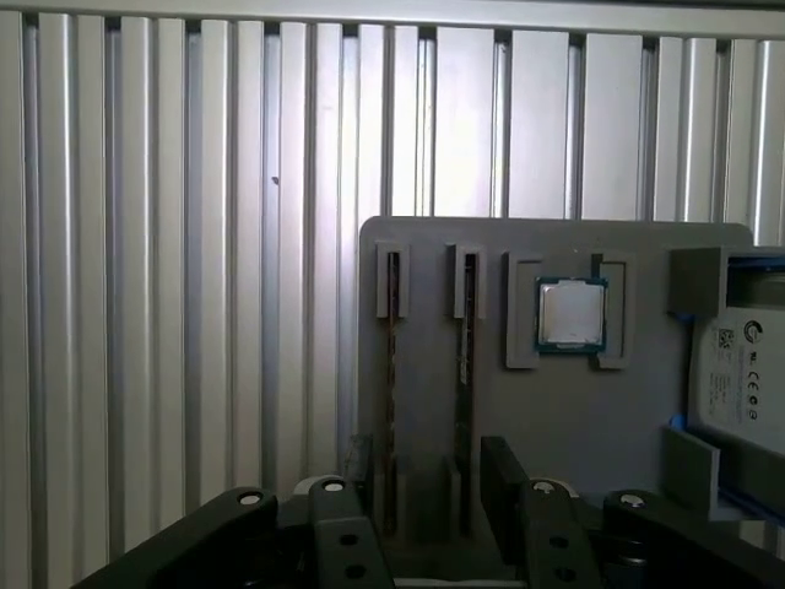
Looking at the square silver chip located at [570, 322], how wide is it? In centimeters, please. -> 3.3 centimeters
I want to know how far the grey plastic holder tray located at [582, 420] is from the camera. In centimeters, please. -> 25.1 centimeters
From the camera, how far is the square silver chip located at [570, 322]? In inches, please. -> 9.3 inches
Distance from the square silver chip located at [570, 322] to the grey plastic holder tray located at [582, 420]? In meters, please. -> 0.055 meters
